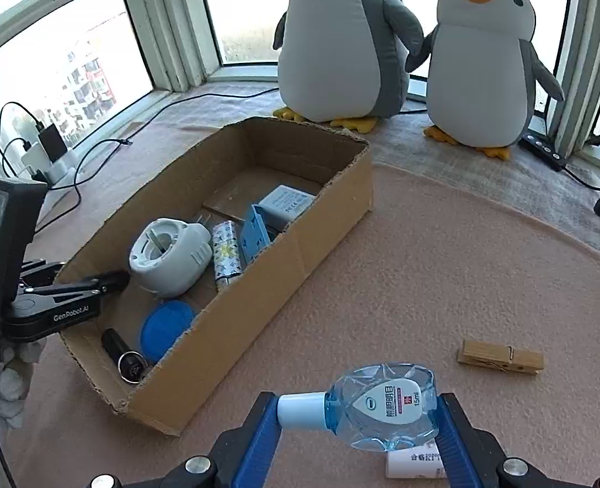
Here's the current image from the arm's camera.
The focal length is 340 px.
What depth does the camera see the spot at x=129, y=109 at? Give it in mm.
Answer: 644 millimetres
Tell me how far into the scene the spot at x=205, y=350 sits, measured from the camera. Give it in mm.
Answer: 190 millimetres
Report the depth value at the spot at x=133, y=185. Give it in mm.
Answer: 437 millimetres
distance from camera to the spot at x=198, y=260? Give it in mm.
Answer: 259 millimetres
